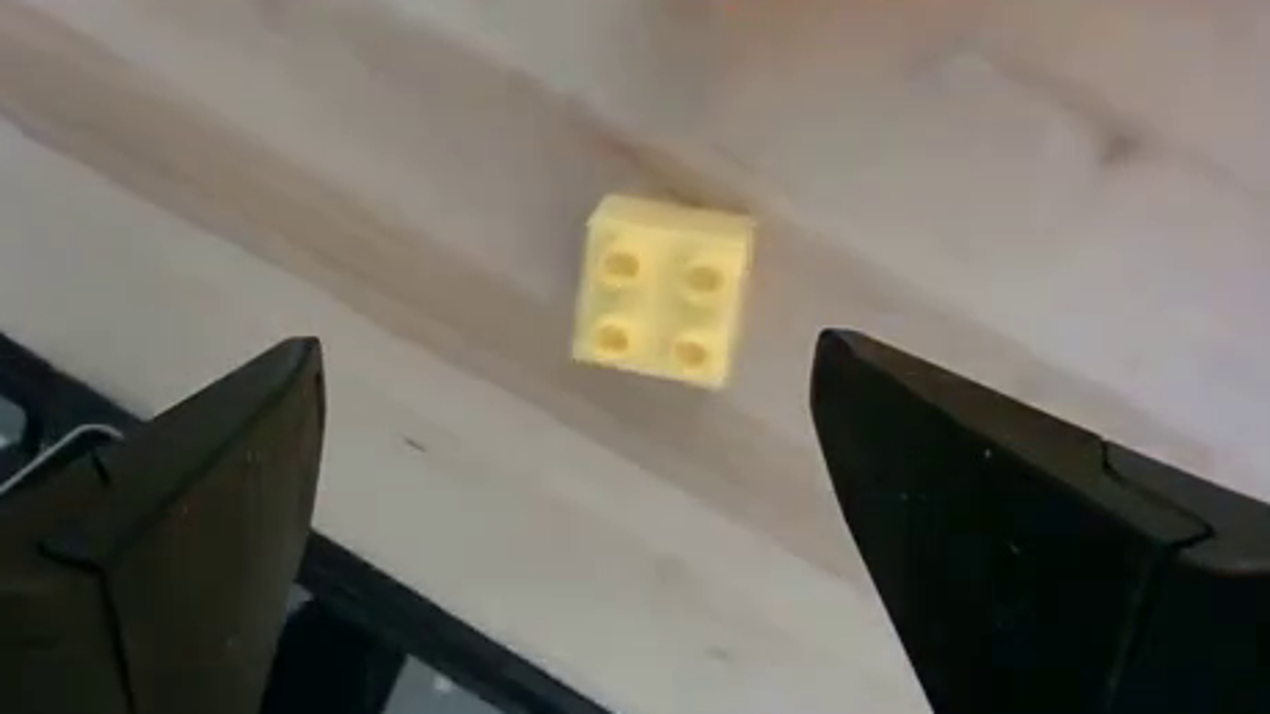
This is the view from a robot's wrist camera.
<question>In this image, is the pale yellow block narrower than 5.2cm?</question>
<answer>Yes.</answer>
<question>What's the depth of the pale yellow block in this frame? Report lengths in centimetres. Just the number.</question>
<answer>17.8</answer>
